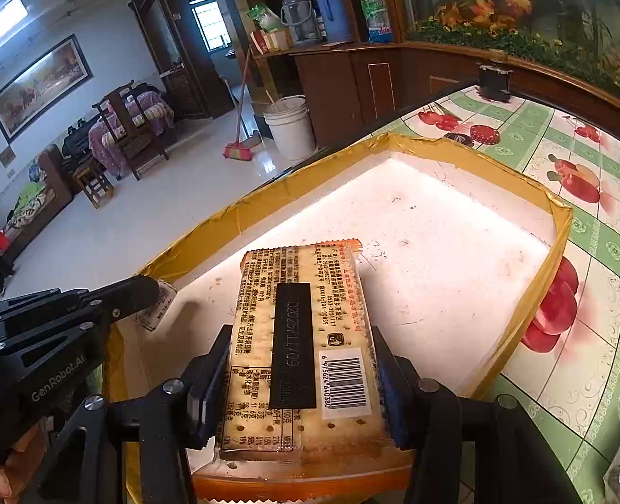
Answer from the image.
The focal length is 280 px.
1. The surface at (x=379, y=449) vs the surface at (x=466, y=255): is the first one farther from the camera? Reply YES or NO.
NO
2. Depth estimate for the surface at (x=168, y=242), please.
1602 millimetres
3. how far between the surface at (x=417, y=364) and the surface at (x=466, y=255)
85 millimetres
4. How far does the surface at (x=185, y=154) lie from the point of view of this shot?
2567 millimetres
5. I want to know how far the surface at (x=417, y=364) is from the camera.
136 millimetres
